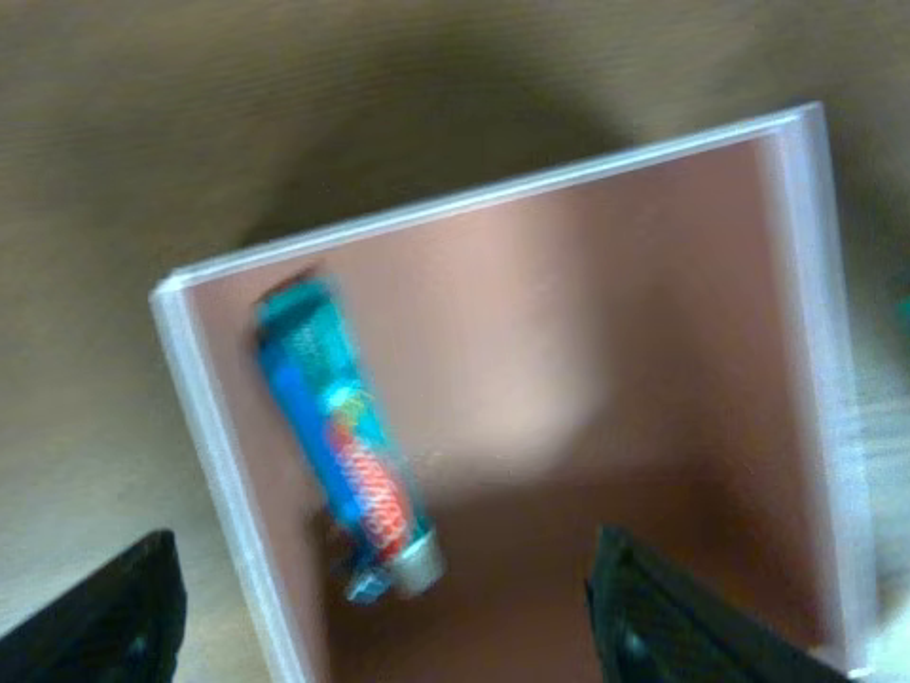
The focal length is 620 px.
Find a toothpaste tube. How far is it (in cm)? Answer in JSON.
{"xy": [304, 351], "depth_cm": 26.0}
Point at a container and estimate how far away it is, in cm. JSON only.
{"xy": [594, 304], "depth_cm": 27.6}
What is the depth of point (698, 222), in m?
0.24
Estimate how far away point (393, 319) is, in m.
0.27
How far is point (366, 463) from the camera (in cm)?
26.7
